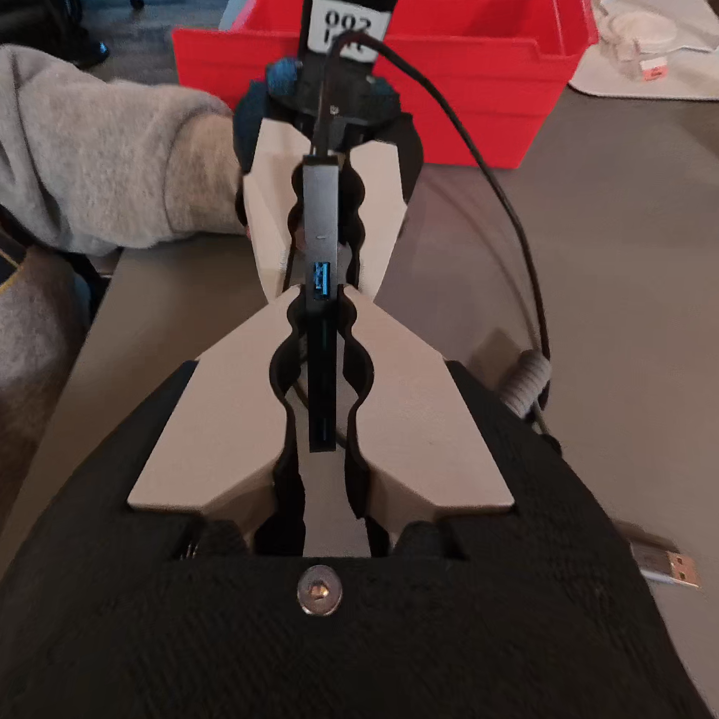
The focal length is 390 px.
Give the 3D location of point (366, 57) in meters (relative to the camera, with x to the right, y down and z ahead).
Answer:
(0.003, -0.169, 0.201)

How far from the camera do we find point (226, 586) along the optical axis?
0.171ft

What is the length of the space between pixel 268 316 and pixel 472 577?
0.08 meters

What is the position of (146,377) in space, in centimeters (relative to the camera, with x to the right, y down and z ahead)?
(-14.2, 1.1, 24.4)

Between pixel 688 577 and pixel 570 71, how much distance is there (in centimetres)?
29.0

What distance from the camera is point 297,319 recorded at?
0.12 m

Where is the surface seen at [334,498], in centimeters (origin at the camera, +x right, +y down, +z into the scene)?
(-1.6, 7.4, 21.9)

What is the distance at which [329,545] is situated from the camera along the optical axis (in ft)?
0.69

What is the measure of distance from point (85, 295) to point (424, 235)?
0.33 meters

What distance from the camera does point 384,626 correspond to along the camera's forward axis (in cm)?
5.1

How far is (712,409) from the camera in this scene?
0.25 meters

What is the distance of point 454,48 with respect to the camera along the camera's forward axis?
23.7 centimetres

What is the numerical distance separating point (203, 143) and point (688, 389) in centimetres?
34.7

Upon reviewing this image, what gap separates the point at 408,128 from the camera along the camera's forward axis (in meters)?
0.20

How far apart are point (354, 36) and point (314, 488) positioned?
8.83 inches

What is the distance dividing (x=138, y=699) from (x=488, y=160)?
368 millimetres

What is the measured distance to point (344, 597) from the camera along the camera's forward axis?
0.174ft

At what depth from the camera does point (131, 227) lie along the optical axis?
0.899ft
